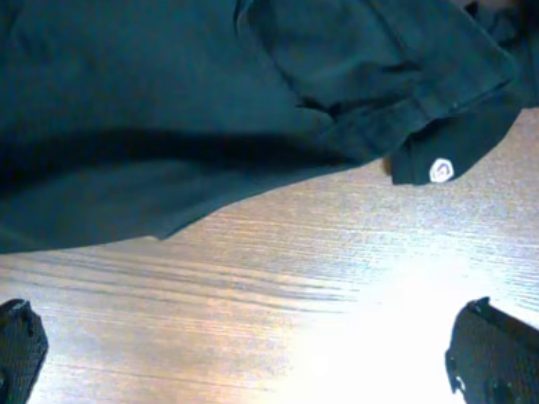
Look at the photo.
The left-right offset of the garment near [104, 77] with respect to the end effector is 10.8 centimetres left.
In the pointing direction, the distance still to close between the jaws and the garment near [104, 77] is 25.9 centimetres.
